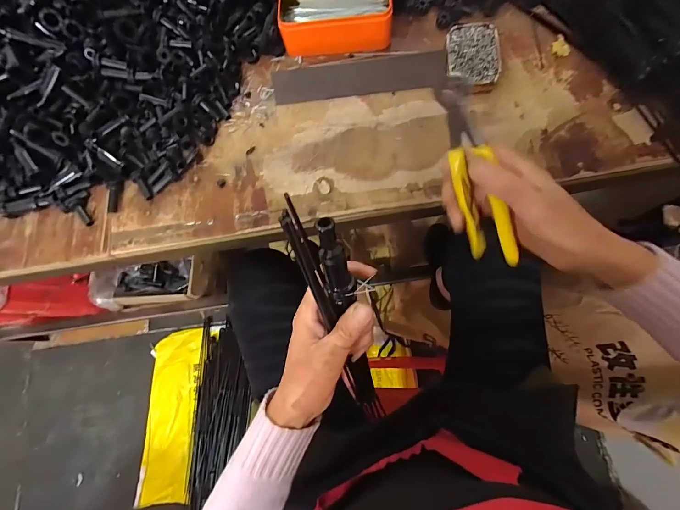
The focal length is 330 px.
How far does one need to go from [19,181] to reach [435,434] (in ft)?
2.12

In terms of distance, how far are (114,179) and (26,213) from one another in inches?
5.04

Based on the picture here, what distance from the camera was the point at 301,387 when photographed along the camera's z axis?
0.27m

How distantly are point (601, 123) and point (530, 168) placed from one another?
0.20m

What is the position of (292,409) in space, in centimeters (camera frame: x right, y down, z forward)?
(-4.0, 12.8, 27.1)

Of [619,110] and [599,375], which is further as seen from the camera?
[599,375]

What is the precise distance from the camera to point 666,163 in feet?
1.15

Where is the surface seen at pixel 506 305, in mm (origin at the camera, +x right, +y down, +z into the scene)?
(203, 62, 395)

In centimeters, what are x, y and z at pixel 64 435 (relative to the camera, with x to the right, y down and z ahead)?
(-91.9, 60.1, 108.4)

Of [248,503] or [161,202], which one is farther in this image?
[161,202]

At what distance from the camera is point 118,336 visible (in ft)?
3.65

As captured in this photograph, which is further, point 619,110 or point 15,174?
point 15,174

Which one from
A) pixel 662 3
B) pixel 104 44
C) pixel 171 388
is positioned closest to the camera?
pixel 662 3

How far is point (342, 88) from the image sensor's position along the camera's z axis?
420 mm

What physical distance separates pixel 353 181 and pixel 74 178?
1.168ft

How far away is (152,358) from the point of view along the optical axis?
1.10m

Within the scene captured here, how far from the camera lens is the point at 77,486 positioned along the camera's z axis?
1.01 m

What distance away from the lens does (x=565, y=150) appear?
0.37m

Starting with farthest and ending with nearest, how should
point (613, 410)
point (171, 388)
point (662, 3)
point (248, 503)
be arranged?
point (171, 388), point (613, 410), point (662, 3), point (248, 503)

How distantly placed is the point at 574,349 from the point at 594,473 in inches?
19.19

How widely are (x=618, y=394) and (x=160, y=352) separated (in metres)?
1.21

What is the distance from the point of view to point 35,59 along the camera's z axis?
1.415ft

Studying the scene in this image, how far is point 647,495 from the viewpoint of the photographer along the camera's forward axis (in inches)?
30.17
